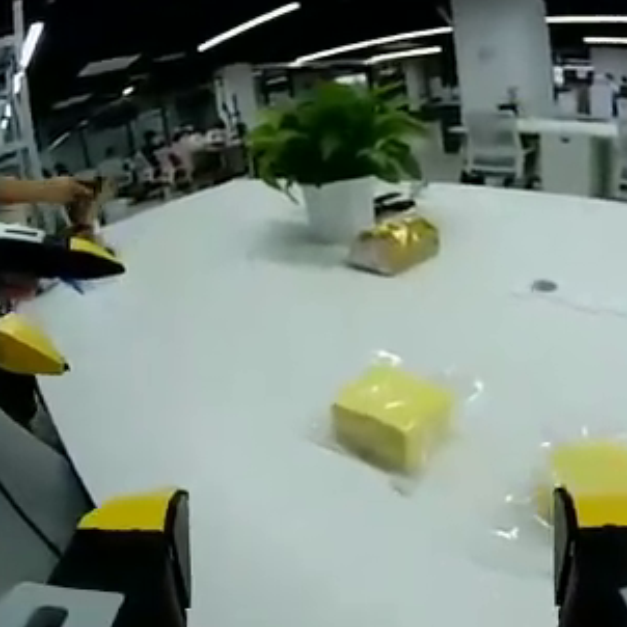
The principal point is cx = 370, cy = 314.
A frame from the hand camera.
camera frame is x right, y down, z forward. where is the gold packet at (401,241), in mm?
(51, -99, 703)
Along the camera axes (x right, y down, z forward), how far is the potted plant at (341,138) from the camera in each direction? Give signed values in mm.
(-54, -308, 778)
